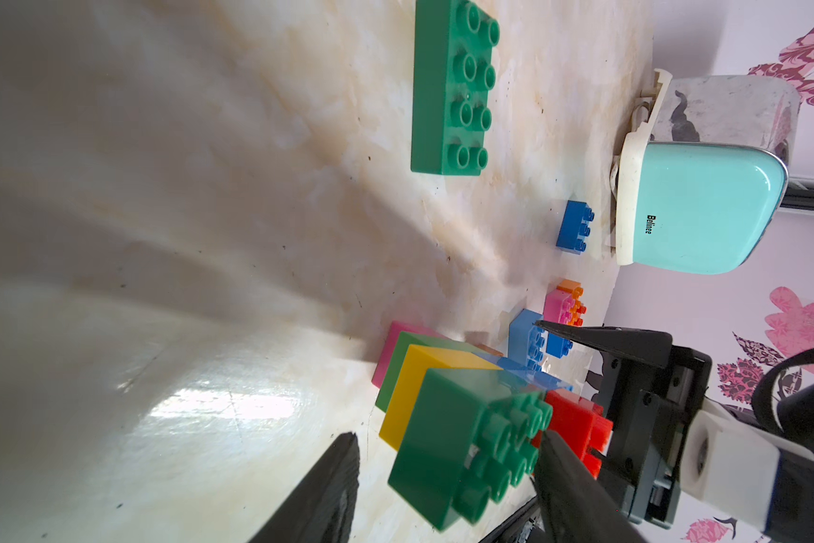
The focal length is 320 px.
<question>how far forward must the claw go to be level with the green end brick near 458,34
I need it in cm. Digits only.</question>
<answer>8.7</answer>
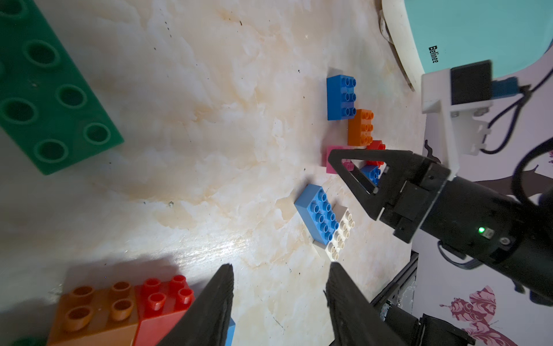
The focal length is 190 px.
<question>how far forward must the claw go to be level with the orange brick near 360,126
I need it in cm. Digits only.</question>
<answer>19.9</answer>
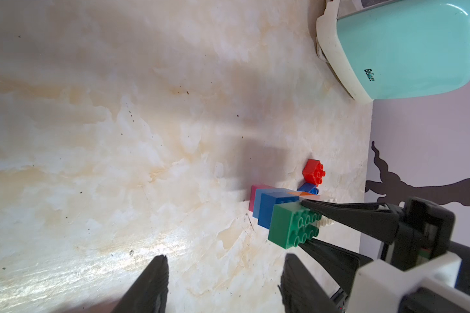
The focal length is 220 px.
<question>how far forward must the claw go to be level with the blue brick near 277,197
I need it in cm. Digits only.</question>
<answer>12.2</answer>
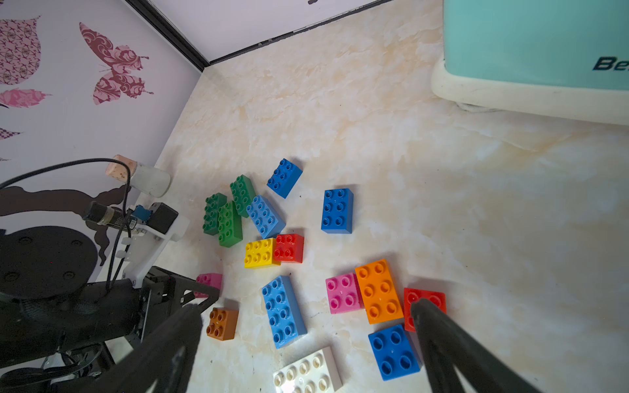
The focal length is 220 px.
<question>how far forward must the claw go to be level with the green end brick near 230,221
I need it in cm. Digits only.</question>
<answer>23.9</answer>
